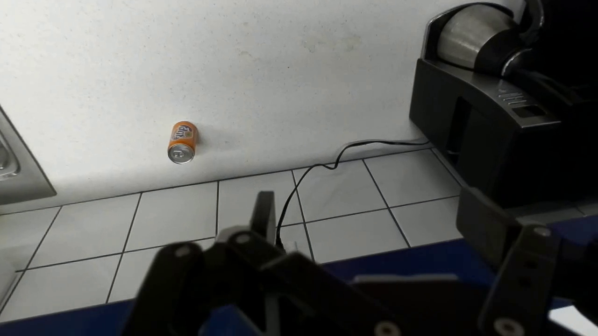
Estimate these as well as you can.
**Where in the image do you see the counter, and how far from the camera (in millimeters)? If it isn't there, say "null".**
<261, 83>, 785 mm

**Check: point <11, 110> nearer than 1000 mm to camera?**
Yes.

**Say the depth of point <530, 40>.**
624 mm.

